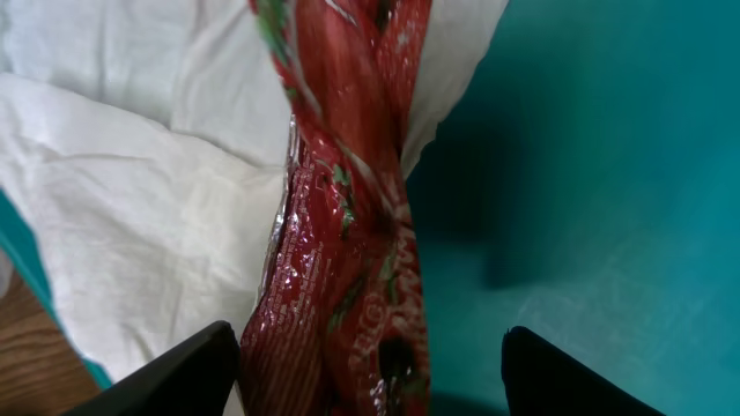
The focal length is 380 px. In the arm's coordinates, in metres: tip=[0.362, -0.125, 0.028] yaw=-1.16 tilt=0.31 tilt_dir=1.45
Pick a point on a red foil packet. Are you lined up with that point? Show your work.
Red foil packet: pixel (335, 353)
Going straight down, the gripper lands at: (367, 341)
Error right in the image ~ -0.002 m
Error up in the image ~ 0.011 m, ignoring height (the point only appears below the landing spot because of the viewpoint)
Image right, in the arm's axes = (cos(yaw), sin(yaw)) = (cos(-1.16), sin(-1.16)) = (0.399, -0.917)
Image up, in the arm's axes = (-sin(yaw), cos(yaw)) = (0.917, 0.399)
Move = error right * image right + error up * image up = -0.002 * (0.399, -0.917) + 0.011 * (0.917, 0.399) = (0.009, 0.006) m
Target = tip + move = (0.362, -0.125) + (0.009, 0.006) = (0.371, -0.119) m
Distance to move = sqrt(0.009**2 + 0.006**2) = 0.011 m
Lined up (within 0.02 m)? 0.011 < 0.02, so yes
